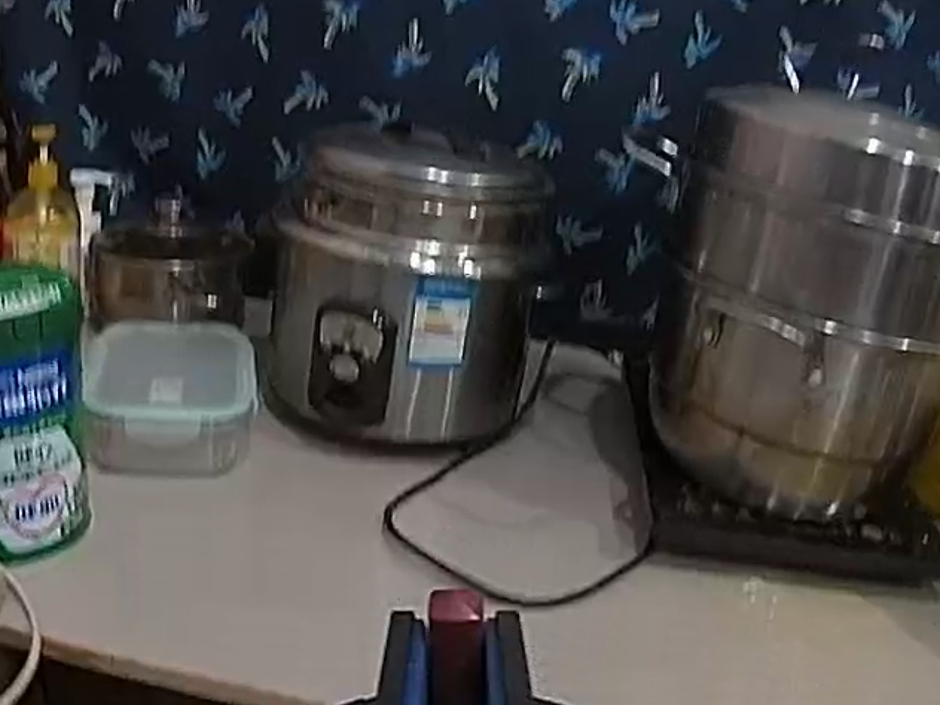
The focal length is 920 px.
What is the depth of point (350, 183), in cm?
73.4
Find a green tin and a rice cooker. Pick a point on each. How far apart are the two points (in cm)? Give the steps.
Green tin: pixel (2, 408), depth: about 53.1 cm
Rice cooker: pixel (403, 296), depth: about 73.6 cm
Offset in the image plane: about 26.2 cm
Depth offset = 73.6 - 53.1 = 20.5 cm
Distance = sqrt(offset in the image plane^2 + depth offset^2) = sqrt(26.2^2 + 20.5^2) = 33.3 cm
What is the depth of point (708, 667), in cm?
59.8
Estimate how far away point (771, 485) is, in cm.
69.9
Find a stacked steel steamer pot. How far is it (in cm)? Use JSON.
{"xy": [835, 296], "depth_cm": 62.4}
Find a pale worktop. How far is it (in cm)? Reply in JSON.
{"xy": [307, 564], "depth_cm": 64.8}
